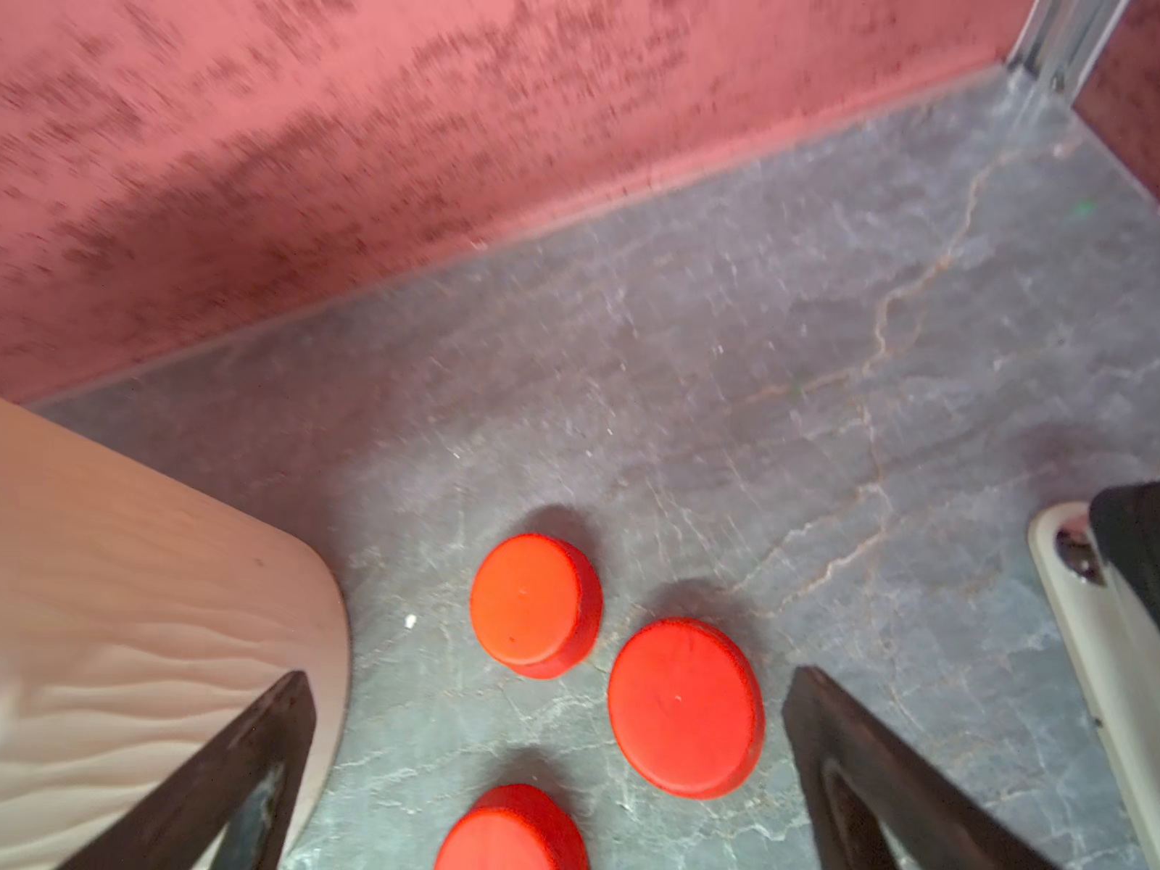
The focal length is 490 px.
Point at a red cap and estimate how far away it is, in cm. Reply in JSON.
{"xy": [681, 693], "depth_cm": 21.8}
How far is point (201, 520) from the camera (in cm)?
25.5
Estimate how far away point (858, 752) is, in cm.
7.5
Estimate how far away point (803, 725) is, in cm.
9.1
